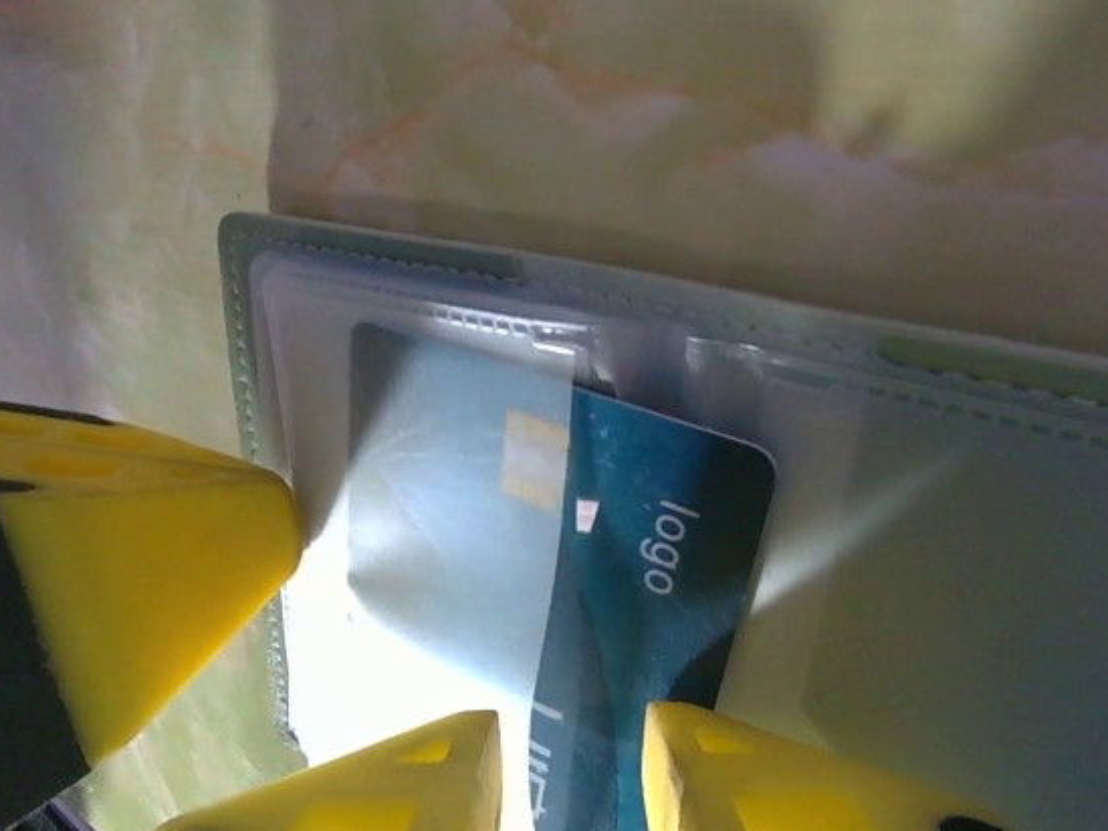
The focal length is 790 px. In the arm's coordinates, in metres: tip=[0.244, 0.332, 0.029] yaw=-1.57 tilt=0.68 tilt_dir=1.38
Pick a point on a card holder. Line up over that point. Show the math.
Card holder: at (1040, 384)
Spot straight below the gripper: (609, 714)
Gap right in the picture ≈ 0.040 m
Gap up in the picture ≈ 0.046 m
Picture right, in the arm's axes = (cos(yaw), sin(yaw)) = (cos(-1.57), sin(-1.57)) = (0.001, -1.000)
Picture up, in the arm's axes = (-sin(yaw), cos(yaw)) = (1.000, 0.001)
Move = gap right × picture right + gap up × picture up = 0.040 × (0.001, -1.000) + 0.046 × (1.000, 0.001) = (0.046, -0.040) m
Goal = tip + move = (0.244, 0.332) + (0.046, -0.040) = (0.290, 0.292) m
Distance to move = √(0.046² + (-0.040)²) = 0.061 m
Already lined up (within 0.02 m)? 0.061 ≥ 0.02, so no
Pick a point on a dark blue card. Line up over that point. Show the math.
Dark blue card: at (667, 559)
Spot straight below the gripper: (609, 714)
Gap right in the picture ≈ 0.008 m
Gap up in the picture ≈ 0.024 m
Picture right, in the arm's axes = (cos(yaw), sin(yaw)) = (cos(-1.57), sin(-1.57)) = (0.001, -1.000)
Picture up, in the arm's axes = (-sin(yaw), cos(yaw)) = (1.000, 0.001)
Move = gap right × picture right + gap up × picture up = 0.008 × (0.001, -1.000) + 0.024 × (1.000, 0.001) = (0.024, -0.008) m
Goal = tip + move = (0.244, 0.332) + (0.024, -0.008) = (0.268, 0.324) m
Distance to move = √(0.024² + (-0.008)²) = 0.025 m
Already lined up (within 0.02 m)? 0.025 ≥ 0.02, so no
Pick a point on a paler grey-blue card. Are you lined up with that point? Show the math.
Paler grey-blue card: at (438, 485)
Spot straight below the gripper: (609, 714)
Gap right in the picture ≈ -0.027 m
Gap up in the picture ≈ 0.024 m
Picture right, in the arm's axes = (cos(yaw), sin(yaw)) = (cos(-1.57), sin(-1.57)) = (0.001, -1.000)
Picture up, in the arm's axes = (-sin(yaw), cos(yaw)) = (1.000, 0.001)
Move = gap right × picture right + gap up × picture up = -0.027 × (0.001, -1.000) + 0.024 × (1.000, 0.001) = (0.024, 0.027) m
Goal = tip + move = (0.244, 0.332) + (0.024, 0.027) = (0.268, 0.359) m
Distance to move = √(0.024² + 0.027²) = 0.036 m
Lined up (within 0.02 m)? 0.036 ≥ 0.02, so no
